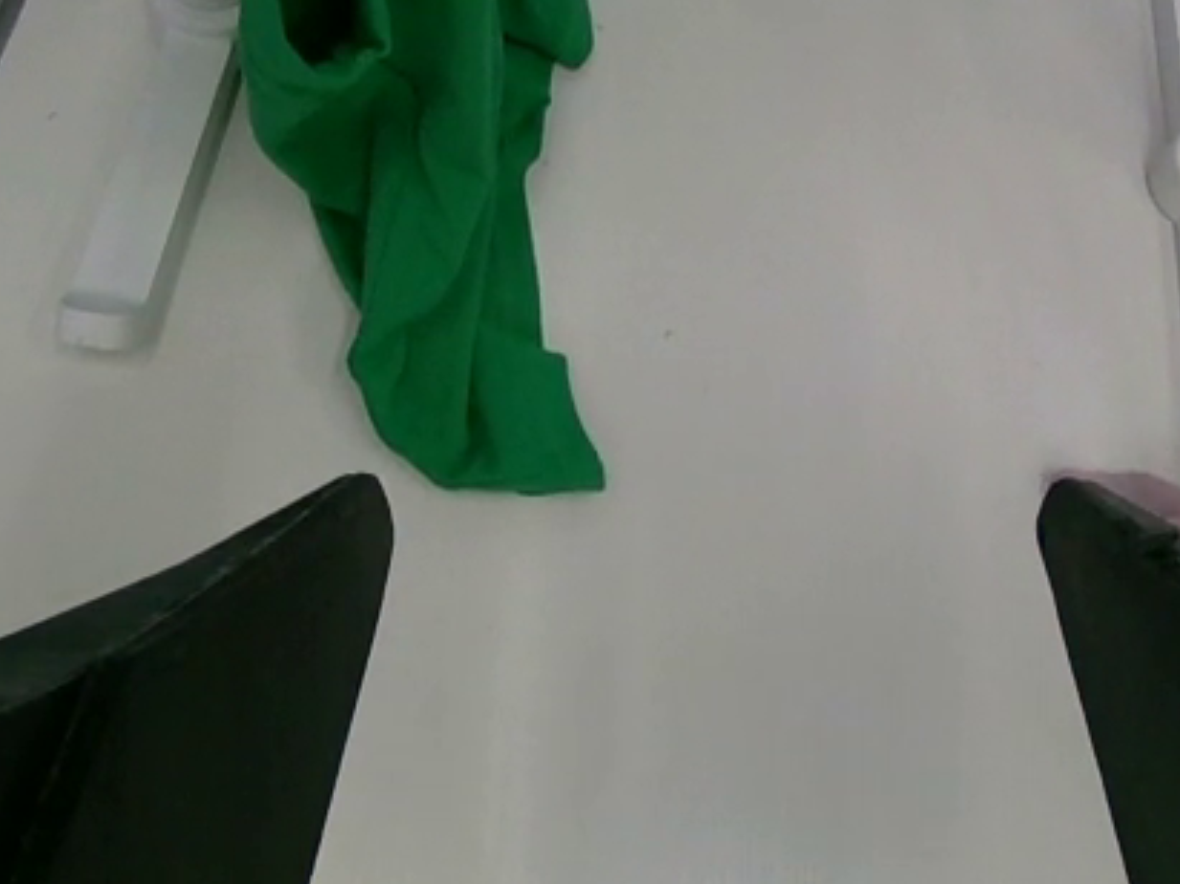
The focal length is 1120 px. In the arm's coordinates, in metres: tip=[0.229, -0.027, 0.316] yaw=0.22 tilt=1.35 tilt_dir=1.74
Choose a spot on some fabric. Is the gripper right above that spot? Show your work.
Fabric: at (411, 1)
Spot straight below the gripper: (559, 789)
Offset right in the picture ≈ -0.076 m
Offset up in the picture ≈ 0.216 m
Picture right, in the arm's axes = (cos(yaw), sin(yaw)) = (cos(0.22), sin(0.22)) = (0.976, 0.218)
Picture up, in the arm's axes = (-sin(yaw), cos(yaw)) = (-0.218, 0.976)
Move = offset right · picture right + offset up · picture up = -0.076 · (0.976, 0.218) + 0.216 · (-0.218, 0.976) = (-0.121, 0.194) m
Goal = tip + move = (0.229, -0.027) + (-0.121, 0.194) = (0.108, 0.167) m
Distance to move = √((-0.121)² + 0.194²) = 0.229 m
Lined up (within 0.02 m)? 0.229 ≥ 0.02, so no
